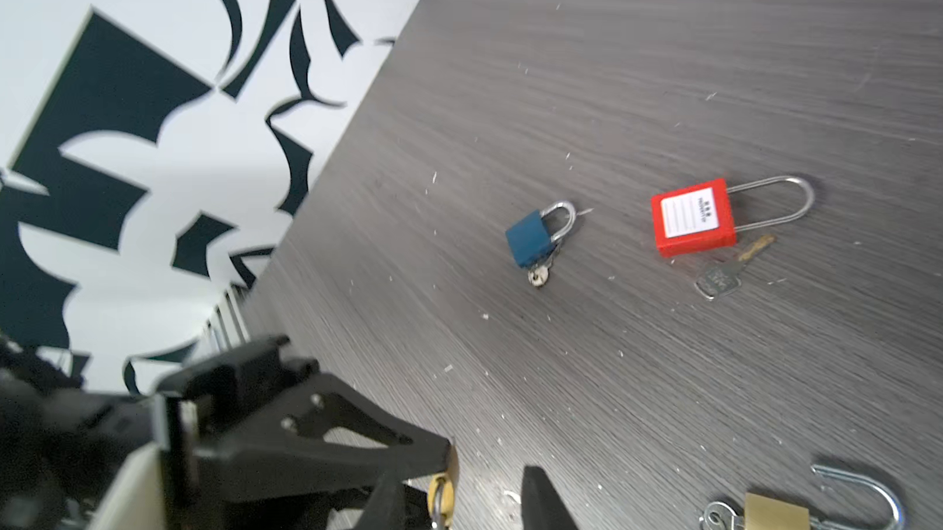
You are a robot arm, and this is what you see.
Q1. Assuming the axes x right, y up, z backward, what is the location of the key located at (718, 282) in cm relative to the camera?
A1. [16.5, -1.2, -25.5]

